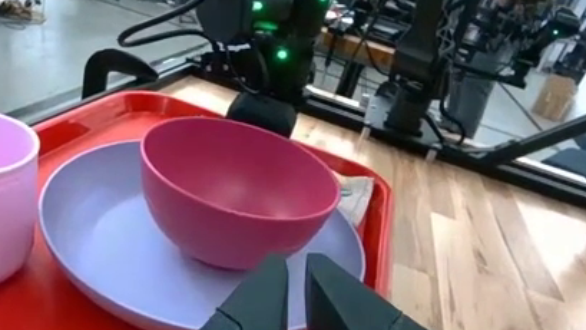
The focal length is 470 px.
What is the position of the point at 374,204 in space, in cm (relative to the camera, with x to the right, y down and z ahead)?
(8.8, 4.4, 51.5)

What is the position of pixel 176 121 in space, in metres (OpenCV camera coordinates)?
(-0.095, -0.035, 0.376)

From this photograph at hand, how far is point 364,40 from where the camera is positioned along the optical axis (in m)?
1.716

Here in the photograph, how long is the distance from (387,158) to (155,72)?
14.20 inches

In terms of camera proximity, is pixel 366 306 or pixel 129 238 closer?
pixel 366 306

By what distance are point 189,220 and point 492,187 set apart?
1.808 feet

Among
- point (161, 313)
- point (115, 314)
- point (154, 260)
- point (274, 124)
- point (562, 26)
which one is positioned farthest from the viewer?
point (562, 26)

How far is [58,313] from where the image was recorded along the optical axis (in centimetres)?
27.7

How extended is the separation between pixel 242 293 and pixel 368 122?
70.0cm

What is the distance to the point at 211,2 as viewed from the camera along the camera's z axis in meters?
0.407

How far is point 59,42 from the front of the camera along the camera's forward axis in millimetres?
3476

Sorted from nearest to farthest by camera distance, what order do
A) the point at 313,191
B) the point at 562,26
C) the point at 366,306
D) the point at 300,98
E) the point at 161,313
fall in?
the point at 366,306, the point at 161,313, the point at 313,191, the point at 300,98, the point at 562,26

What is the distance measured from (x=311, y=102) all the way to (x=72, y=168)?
492 millimetres

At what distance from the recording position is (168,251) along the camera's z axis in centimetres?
35.8

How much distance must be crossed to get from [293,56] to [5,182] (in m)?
0.298

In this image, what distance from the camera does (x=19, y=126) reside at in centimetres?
28.1

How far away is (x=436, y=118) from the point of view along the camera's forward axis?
805 millimetres

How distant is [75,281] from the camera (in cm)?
26.7

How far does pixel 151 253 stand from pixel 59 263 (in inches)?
3.43

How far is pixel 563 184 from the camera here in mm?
755

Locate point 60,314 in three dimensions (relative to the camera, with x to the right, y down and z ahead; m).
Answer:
(-0.147, 0.095, 0.277)

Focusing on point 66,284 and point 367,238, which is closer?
point 66,284

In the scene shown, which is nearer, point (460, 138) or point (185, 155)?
point (185, 155)
